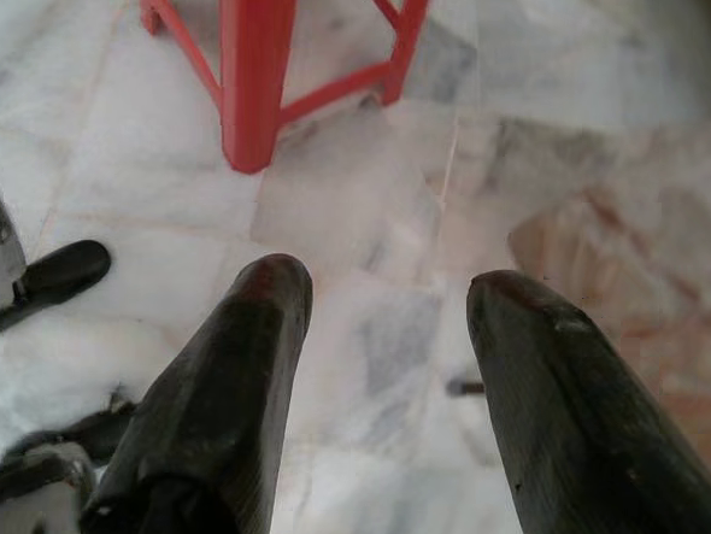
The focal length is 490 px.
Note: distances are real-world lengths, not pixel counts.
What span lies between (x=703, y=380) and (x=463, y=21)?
2.598 ft

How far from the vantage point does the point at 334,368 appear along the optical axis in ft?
2.48

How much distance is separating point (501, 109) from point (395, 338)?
1.613 feet

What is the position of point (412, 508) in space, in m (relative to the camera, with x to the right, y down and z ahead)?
(0.087, 0.368, 0.740)

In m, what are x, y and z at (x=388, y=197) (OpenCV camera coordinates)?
(0.057, -0.123, 0.836)

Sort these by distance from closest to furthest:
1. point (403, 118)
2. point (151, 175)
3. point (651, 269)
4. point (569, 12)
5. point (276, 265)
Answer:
point (276, 265)
point (651, 269)
point (151, 175)
point (403, 118)
point (569, 12)

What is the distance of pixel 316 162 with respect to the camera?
819mm

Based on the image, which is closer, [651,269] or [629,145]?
[651,269]

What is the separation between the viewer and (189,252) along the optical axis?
73.9cm

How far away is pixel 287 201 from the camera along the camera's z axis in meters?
0.79

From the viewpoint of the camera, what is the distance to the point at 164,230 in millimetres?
738

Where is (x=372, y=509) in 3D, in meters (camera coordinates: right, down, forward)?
(0.026, 0.364, 0.728)

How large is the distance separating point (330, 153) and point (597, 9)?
690mm

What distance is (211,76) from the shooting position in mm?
681

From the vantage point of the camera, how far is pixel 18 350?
66.2 centimetres

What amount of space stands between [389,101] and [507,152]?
0.804 feet

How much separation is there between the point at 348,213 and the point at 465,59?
0.40 meters

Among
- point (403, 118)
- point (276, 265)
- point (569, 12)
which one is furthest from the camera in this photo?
point (569, 12)

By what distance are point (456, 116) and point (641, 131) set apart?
400 mm

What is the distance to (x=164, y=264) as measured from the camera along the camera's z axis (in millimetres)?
728

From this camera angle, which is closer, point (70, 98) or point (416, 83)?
point (70, 98)

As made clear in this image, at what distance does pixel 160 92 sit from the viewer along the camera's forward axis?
78.1cm
